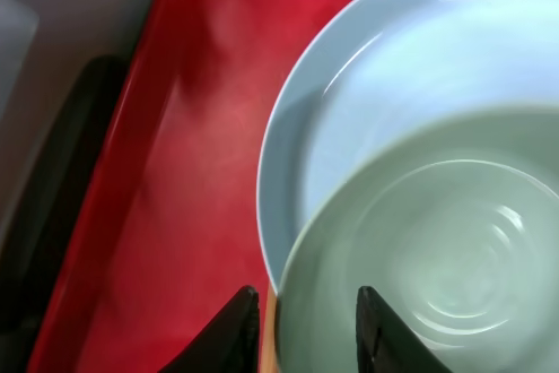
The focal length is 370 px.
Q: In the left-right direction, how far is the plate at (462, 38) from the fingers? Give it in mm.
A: Roughly 61 millimetres right for the plate at (462, 38).
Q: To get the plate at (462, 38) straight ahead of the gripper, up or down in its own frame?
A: It's up in the gripper's frame.
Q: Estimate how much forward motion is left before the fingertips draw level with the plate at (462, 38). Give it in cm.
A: 8.1 centimetres in the pointing direction.
